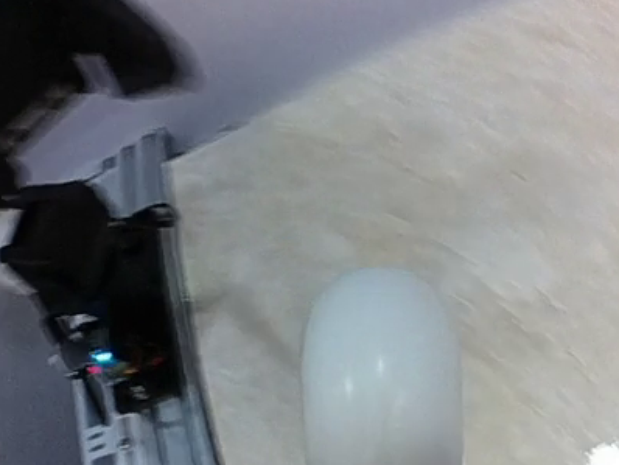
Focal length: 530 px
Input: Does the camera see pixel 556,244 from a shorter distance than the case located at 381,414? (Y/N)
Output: N
